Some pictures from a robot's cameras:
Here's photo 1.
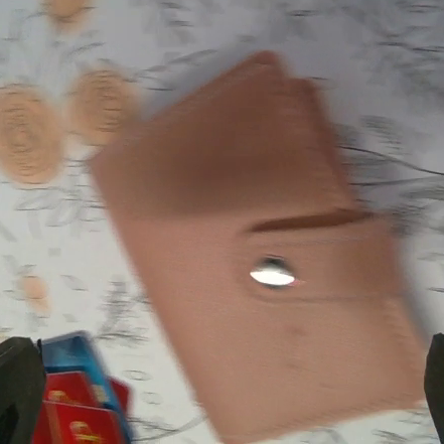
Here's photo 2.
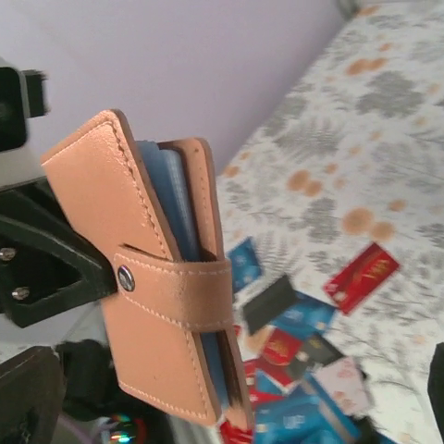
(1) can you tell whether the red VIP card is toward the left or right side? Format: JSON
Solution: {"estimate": "right"}
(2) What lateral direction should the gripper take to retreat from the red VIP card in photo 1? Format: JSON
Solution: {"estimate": "right"}
